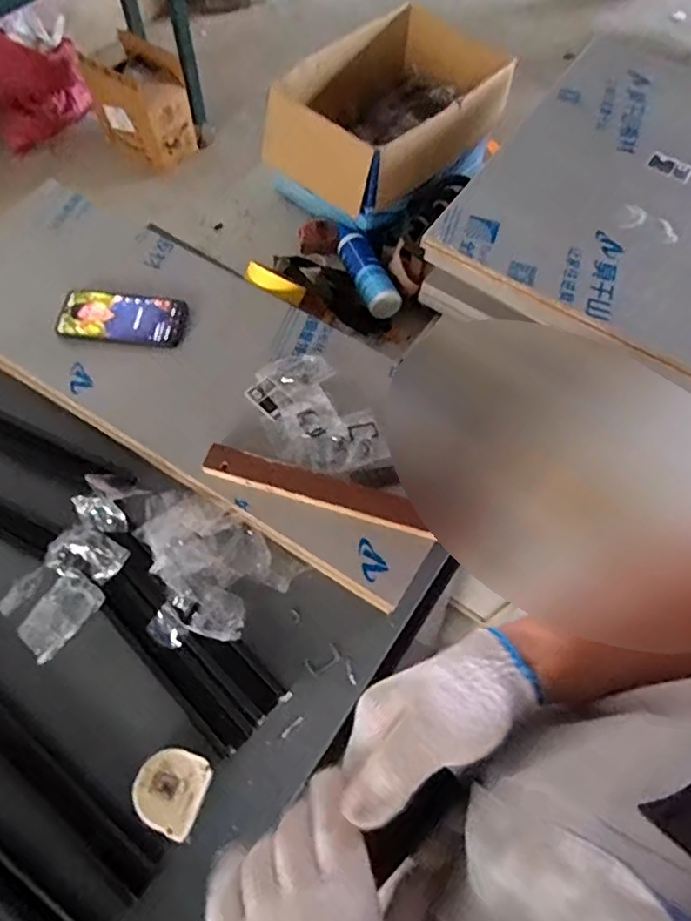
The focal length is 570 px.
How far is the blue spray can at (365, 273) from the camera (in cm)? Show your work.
Opposite edges: (340, 227), (392, 317)
Physical size across the line of sight ≈ 16.0 cm
Size in the image = √((392 − 340)² + (317 − 227)²) = 104 px
Distance from the camera = focal length × physical size ÷ size in the image = 570 × 16.0 ÷ 104 = 87.7 cm
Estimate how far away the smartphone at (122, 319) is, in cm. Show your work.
Opposite edges: (59, 312), (188, 326)
Physical size across the line of sight ≈ 17.0 cm
Size in the image = √((188 − 59)² + (326 − 312)²) = 130 px
Distance from the camera = focal length × physical size ÷ size in the image = 570 × 17.0 ÷ 130 = 74.5 cm
